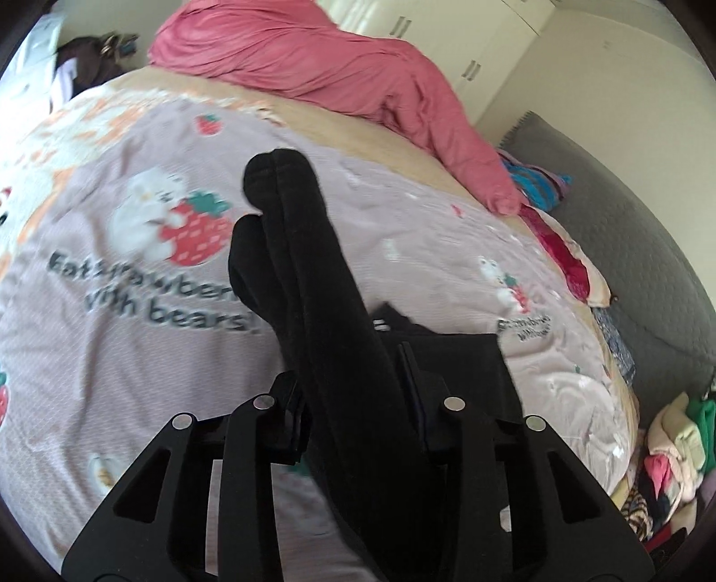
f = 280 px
[request] At which pixel can you see the pink duvet, and how far away, in m? Return JSON.
[reply] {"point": [336, 71], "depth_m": 0.74}
[request] Between the spot at (257,83) and the spot at (396,243), how far is it (m)? Roughly is fine. Return JSON.
[reply] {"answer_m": 0.78}
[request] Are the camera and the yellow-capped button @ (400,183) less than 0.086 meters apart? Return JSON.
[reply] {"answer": null}
[request] Estimate the camera's range to the strawberry-and-bear bedspread @ (134,277). In m, please. Roughly is fine. Return JSON.
[reply] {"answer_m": 0.18}
